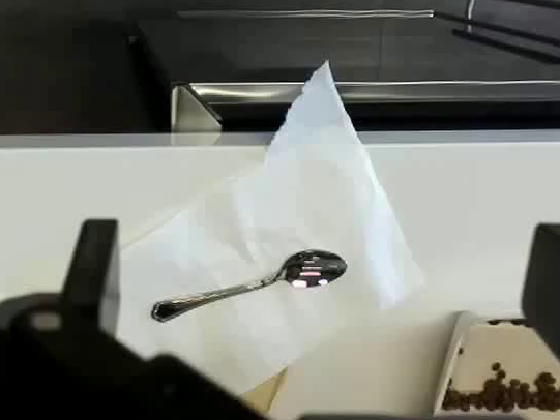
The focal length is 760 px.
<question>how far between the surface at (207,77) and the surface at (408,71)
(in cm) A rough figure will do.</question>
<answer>20 centimetres</answer>
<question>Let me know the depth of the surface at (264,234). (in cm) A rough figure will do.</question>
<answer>65 centimetres</answer>
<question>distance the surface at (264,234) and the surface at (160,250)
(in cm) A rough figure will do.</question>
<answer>9 centimetres</answer>
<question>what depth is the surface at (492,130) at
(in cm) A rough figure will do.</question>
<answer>69 centimetres</answer>
